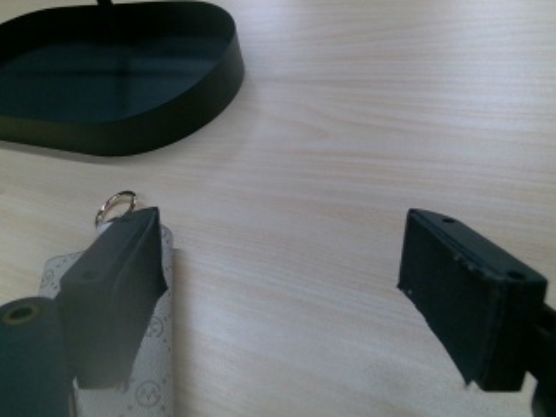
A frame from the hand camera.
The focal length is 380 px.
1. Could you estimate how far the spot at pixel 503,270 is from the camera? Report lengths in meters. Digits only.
0.072
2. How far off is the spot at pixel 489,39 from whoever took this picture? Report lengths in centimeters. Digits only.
25.8
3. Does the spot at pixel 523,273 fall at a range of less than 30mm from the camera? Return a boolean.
False
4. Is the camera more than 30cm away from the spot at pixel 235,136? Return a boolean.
False
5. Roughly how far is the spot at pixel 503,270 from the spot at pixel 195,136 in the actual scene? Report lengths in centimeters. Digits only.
20.7
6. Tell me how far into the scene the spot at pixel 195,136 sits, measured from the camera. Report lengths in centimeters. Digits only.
24.6
